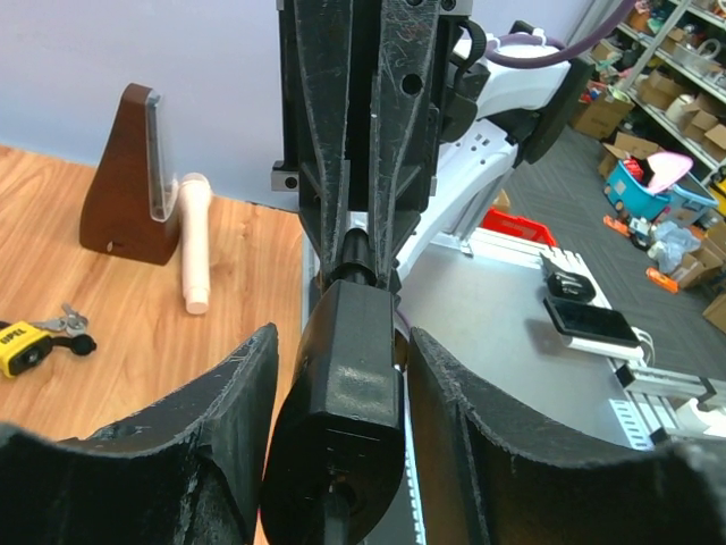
- range to the spot at 582,111: 4.49 m
- measured depth of the spot at 522,214: 2.99 m
- lens-to-spot at 546,179 distance: 3.54 m
- deeper object, the spot at 622,350 vs the spot at 643,107: the spot at 643,107
- depth gap the spot at 547,311 vs the spot at 539,137: 0.30 m
- distance the spot at 643,107 to the spot at 546,179: 1.63 m
